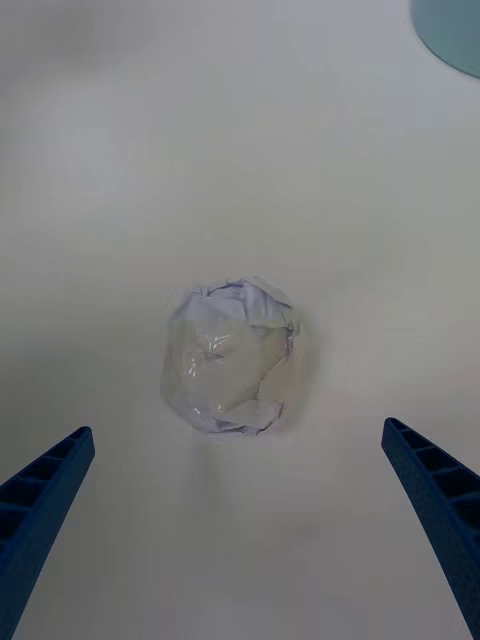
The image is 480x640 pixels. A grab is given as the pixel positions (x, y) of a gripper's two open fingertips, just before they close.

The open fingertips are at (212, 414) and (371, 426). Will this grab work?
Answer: No

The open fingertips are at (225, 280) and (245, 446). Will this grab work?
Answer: Yes

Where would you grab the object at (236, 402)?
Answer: [[150, 399], [311, 322]]

